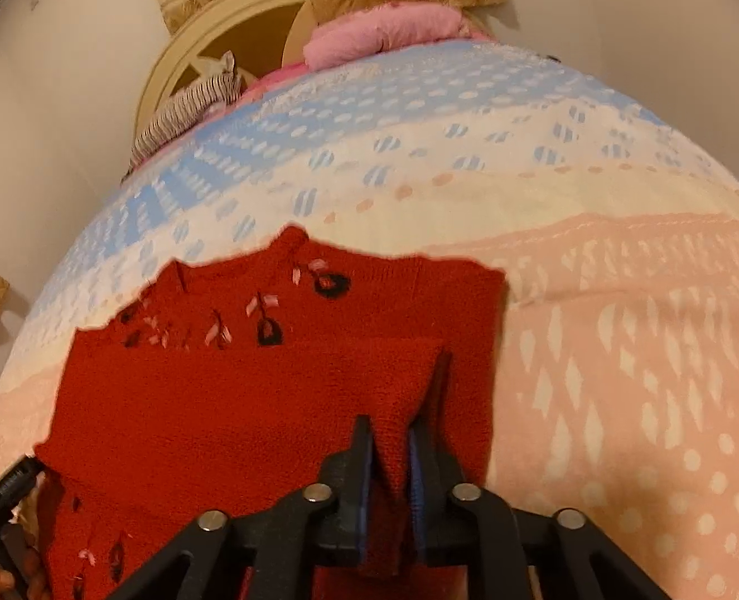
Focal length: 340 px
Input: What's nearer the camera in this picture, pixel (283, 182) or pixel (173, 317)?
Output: pixel (173, 317)
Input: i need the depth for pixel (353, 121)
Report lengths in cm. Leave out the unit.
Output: 45.2
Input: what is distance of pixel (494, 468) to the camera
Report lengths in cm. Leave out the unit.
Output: 12.3
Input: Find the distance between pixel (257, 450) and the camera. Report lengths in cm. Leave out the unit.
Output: 14.2
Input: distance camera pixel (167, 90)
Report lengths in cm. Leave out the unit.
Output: 135.7
